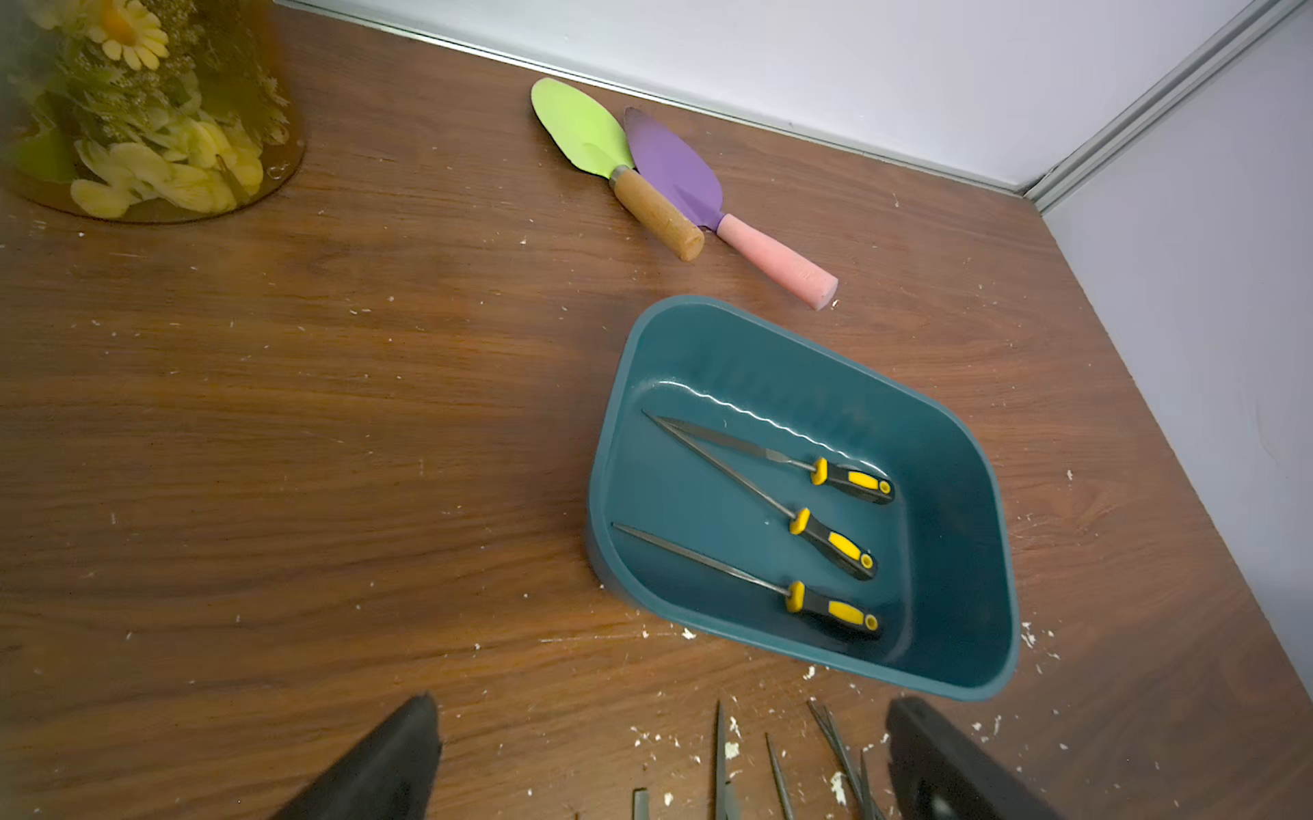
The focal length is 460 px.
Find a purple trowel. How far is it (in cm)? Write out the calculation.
Location: (672, 166)
Opposite edges: (624, 123), (824, 304)
Size in pixels = √((824 − 624)² + (304 − 123)²) = 270 px
Actual size ≈ 21.0 cm
Distance = focal length × actual size / size in pixels = 460 × 21.0 / 270 = 35.8 cm
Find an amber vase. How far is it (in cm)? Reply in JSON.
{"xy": [148, 112], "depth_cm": 19.8}
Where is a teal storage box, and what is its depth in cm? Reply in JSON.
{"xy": [713, 368], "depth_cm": 30.3}
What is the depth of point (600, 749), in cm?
22.0
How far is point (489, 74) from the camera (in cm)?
35.8
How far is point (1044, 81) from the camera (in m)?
0.507
